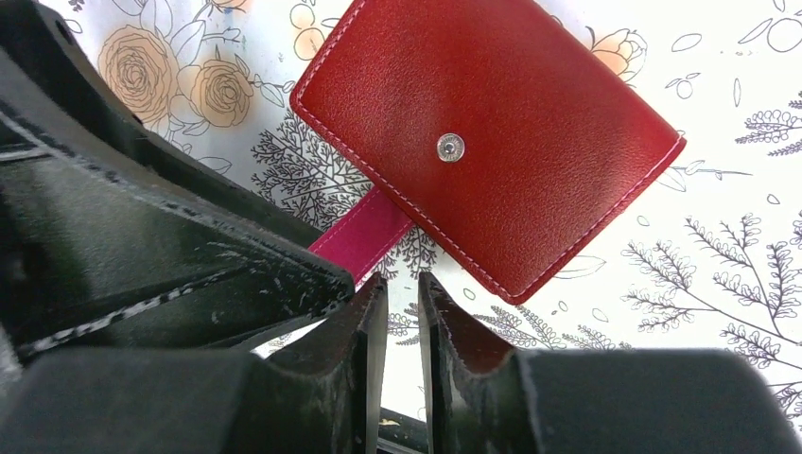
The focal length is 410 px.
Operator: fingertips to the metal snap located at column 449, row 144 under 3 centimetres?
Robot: nope
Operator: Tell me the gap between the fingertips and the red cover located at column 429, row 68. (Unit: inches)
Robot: 2.9 inches
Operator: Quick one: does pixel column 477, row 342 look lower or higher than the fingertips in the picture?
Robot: lower
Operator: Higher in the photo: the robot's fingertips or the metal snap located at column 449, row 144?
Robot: the metal snap located at column 449, row 144
